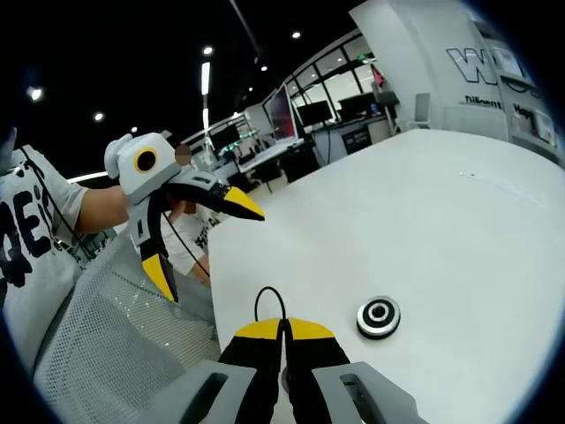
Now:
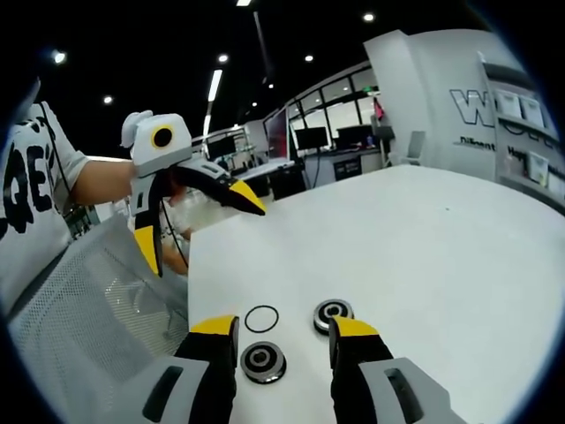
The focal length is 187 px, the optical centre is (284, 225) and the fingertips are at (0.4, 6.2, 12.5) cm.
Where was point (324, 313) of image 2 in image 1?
[369, 314]
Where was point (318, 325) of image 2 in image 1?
[362, 328]
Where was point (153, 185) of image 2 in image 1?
[149, 208]
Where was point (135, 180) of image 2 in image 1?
[131, 208]
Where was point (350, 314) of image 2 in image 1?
[397, 314]
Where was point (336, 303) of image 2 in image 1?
[381, 301]
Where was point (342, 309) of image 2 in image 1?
[389, 309]
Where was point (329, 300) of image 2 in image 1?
[373, 298]
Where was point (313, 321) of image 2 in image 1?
[356, 323]
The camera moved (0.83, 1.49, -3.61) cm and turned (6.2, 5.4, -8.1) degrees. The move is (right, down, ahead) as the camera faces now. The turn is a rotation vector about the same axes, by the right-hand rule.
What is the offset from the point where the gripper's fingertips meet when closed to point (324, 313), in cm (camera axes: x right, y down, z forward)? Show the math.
Match in image 1: (369, 314)
Lens distortion: too large to triangulate
Estimated depth ≈ 17.6 cm
Right of the camera ≈ 4.2 cm
Down from the camera ≈ 9.1 cm
Offset = (right, down, depth) - fingertips = (4.2, 9.1, 17.6) - (0.4, 6.2, 12.5) = (3.8, 2.9, 5.1) cm
If I closed now, would that point be between the fingertips? no
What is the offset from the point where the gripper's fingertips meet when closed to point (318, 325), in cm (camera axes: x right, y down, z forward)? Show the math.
Match in image 1: (362, 328)
Lens distortion: too large to triangulate
Estimated depth ≈ 16.8 cm
Right of the camera ≈ 3.5 cm
Down from the camera ≈ 10.2 cm
Offset = (right, down, depth) - fingertips = (3.5, 10.2, 16.8) - (0.4, 6.2, 12.5) = (3.1, 4.0, 4.3) cm
If I closed now, would that point be between the fingertips? no
